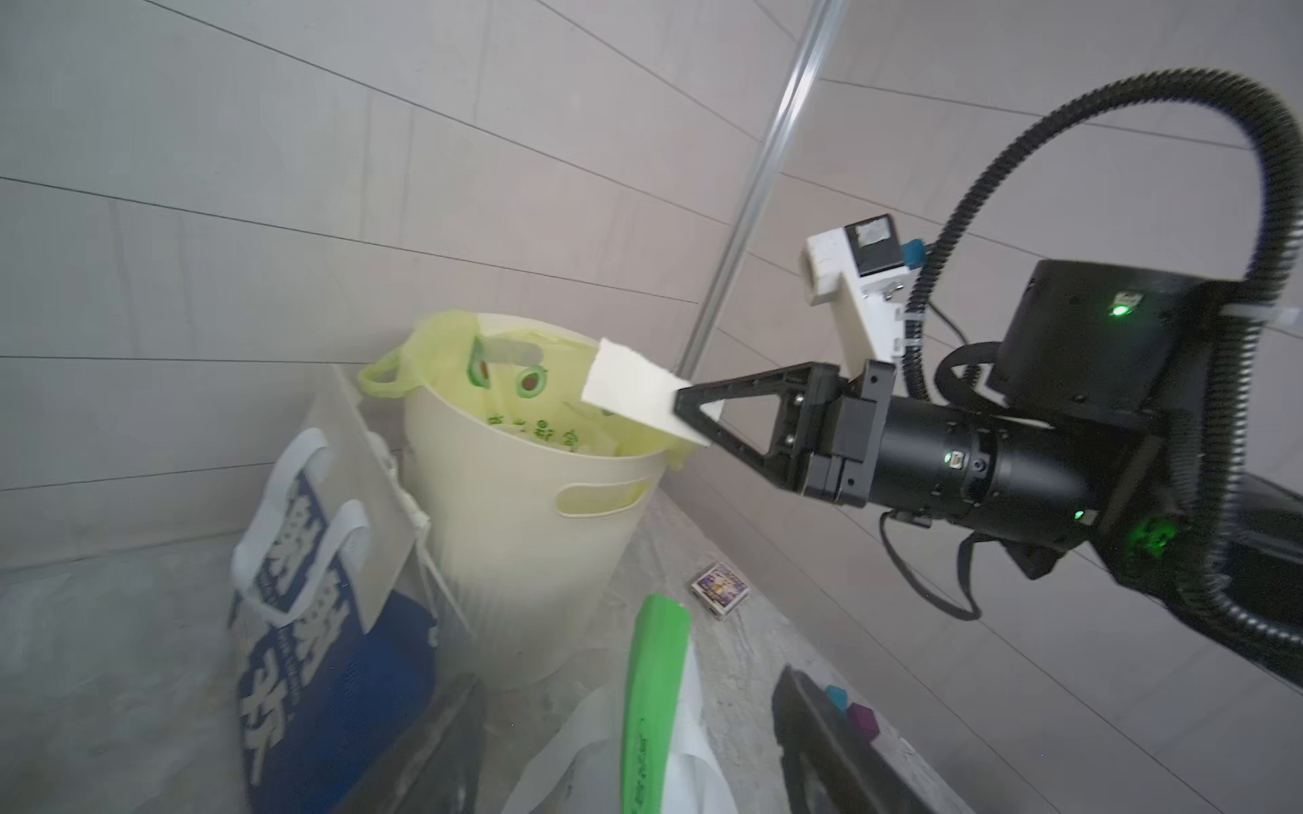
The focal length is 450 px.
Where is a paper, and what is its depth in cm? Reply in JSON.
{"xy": [631, 385], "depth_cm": 28.5}
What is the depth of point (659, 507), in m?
0.823
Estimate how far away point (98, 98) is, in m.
0.332
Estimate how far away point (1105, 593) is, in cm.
49.2
